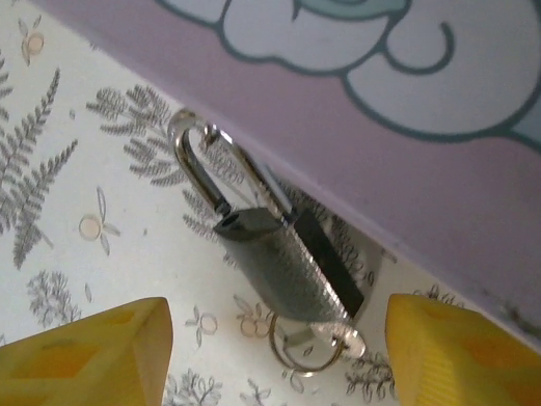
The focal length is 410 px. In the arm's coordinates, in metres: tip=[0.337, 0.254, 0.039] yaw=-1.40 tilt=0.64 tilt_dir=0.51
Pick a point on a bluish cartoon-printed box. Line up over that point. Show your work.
Bluish cartoon-printed box: at (427, 37)
Spot straight below the gripper: (286, 309)
Offset right in the picture ≈ 0.030 m
Offset up in the picture ≈ 0.041 m
Picture right, in the arm's axes = (cos(yaw), sin(yaw)) = (cos(-1.40), sin(-1.40)) = (0.170, -0.985)
Picture up, in the arm's axes = (-sin(yaw), cos(yaw)) = (0.985, 0.170)
Move = offset right × picture right + offset up × picture up = 0.030 × (0.170, -0.985) + 0.041 × (0.985, 0.170) = (0.045, -0.023) m
New position = tip + move = (0.337, 0.254) + (0.045, -0.023) = (0.382, 0.231) m
Length of the move = √(0.045² + (-0.023)²) = 0.051 m
Lined up already (within 0.02 m)? 0.051 ≥ 0.02, so no
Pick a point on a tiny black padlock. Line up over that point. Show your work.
Tiny black padlock: at (287, 266)
Spot straight below the gripper: (286, 309)
Offset right in the picture ≈ 0.002 m
Offset up in the picture ≈ 0.011 m
Picture right, in the arm's axes = (cos(yaw), sin(yaw)) = (cos(-1.40), sin(-1.40)) = (0.170, -0.985)
Picture up, in the arm's axes = (-sin(yaw), cos(yaw)) = (0.985, 0.170)
Move = offset right × picture right + offset up × picture up = 0.002 × (0.170, -0.985) + 0.011 × (0.985, 0.170) = (0.011, 0.000) m
New position = tip + move = (0.337, 0.254) + (0.011, 0.000) = (0.348, 0.254) m
Length of the move = √(0.011² + 0.000²) = 0.011 m
Lined up already (within 0.02 m)? 0.011 < 0.02, so yes
